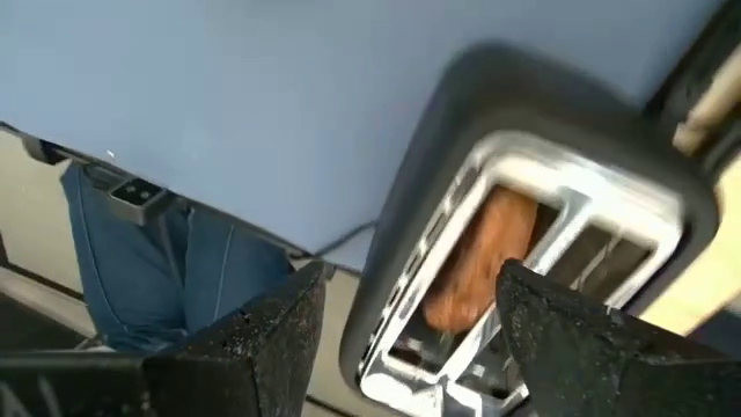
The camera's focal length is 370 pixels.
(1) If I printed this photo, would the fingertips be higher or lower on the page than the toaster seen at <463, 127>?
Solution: The fingertips are lower in the photo.
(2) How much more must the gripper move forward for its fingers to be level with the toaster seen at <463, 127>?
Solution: Approx. 3 inches.
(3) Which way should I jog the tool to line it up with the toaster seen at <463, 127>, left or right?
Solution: My answer: right.
